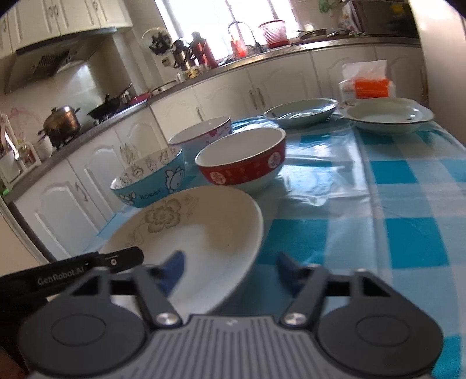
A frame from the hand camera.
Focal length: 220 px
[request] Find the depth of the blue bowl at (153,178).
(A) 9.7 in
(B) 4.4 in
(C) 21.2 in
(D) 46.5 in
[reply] (A) 9.7 in
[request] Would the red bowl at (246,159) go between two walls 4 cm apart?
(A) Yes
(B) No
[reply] (B) No
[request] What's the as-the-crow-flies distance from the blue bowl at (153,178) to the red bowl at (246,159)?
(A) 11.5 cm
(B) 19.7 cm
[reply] (A) 11.5 cm
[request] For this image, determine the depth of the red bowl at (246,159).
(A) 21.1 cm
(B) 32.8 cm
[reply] (A) 21.1 cm
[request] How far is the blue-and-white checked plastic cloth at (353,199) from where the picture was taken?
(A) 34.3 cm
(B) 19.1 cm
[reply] (B) 19.1 cm
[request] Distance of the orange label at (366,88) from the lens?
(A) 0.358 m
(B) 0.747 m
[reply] (A) 0.358 m
